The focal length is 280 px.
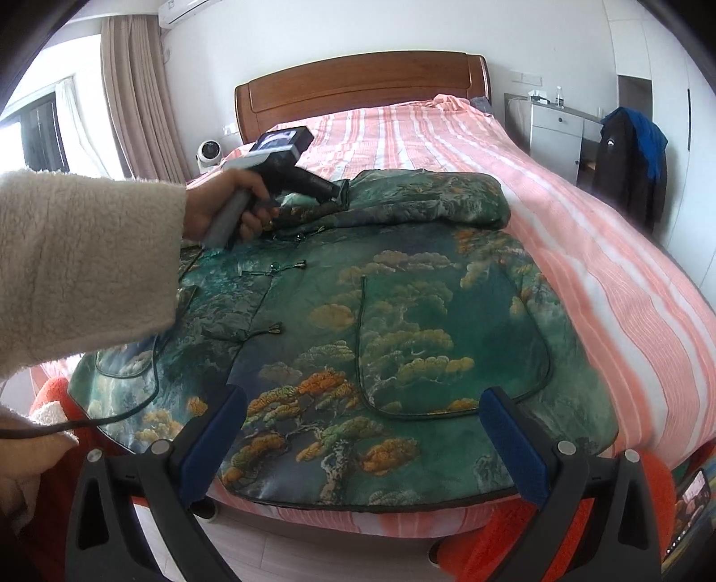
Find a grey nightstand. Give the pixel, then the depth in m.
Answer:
(555, 134), 1.150 m

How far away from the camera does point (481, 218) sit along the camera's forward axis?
0.308 meters

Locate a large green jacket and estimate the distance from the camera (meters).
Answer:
[403,314], 0.215 meters

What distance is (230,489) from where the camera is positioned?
0.134m

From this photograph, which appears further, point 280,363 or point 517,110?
point 517,110

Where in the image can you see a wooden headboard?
[363, 90]

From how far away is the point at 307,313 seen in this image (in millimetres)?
233

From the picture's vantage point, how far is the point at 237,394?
0.325 ft

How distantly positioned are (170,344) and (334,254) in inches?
7.92

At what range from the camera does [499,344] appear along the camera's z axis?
178mm

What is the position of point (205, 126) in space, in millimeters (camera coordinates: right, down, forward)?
(-1372, -1598, 1746)

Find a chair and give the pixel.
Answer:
(631, 166)

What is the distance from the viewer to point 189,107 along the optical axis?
5.245 feet

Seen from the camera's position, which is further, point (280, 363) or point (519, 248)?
point (519, 248)

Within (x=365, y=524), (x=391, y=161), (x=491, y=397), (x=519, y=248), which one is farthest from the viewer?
(x=391, y=161)

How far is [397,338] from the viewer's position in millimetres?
199

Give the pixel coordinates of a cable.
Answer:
(117, 418)

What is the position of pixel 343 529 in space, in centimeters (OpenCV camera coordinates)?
(-1.9, 23.8, 22.5)

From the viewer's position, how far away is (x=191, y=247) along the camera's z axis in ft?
1.268

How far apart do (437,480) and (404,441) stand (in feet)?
0.102

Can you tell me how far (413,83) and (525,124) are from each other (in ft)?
2.592

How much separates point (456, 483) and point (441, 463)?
0.015m

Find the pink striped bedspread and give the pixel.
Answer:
(627, 251)
